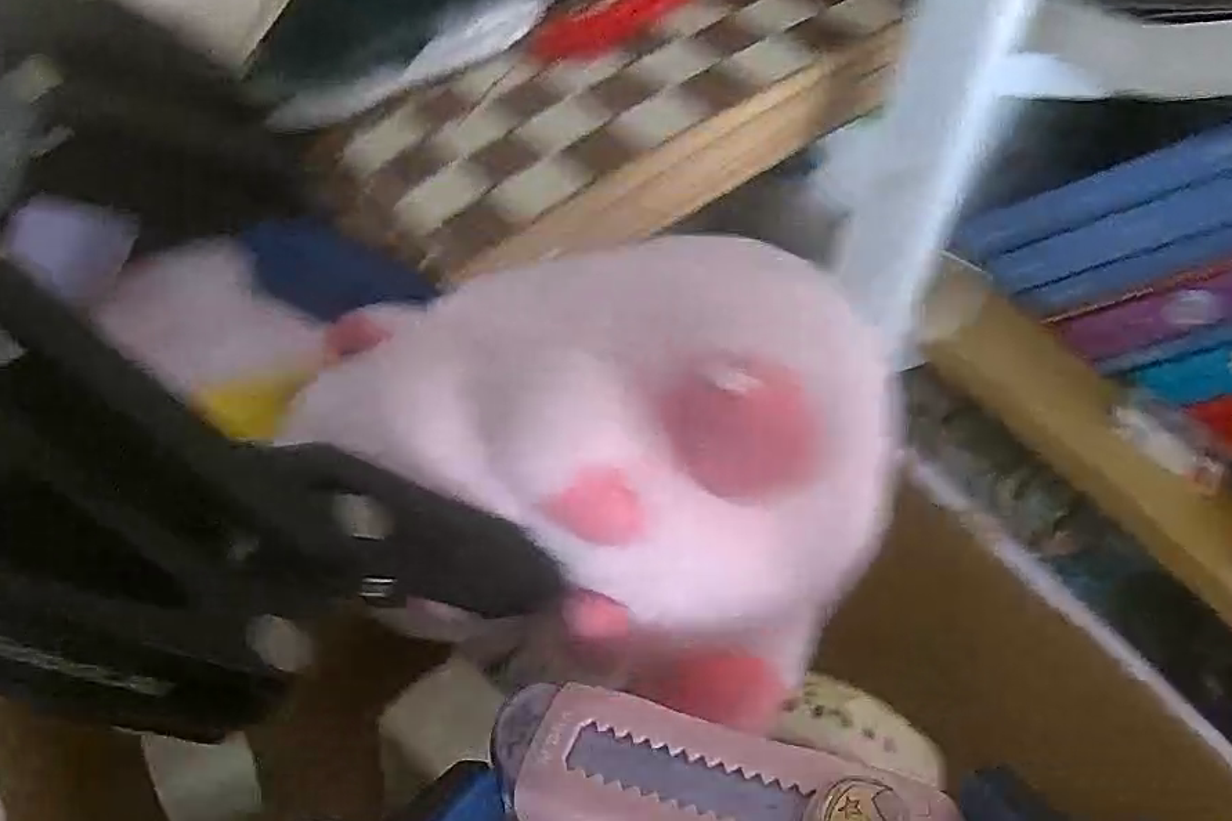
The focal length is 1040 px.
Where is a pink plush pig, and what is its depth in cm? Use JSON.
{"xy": [679, 413], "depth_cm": 14.4}
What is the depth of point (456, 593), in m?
0.147
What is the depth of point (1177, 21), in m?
0.336
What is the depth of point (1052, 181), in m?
0.463
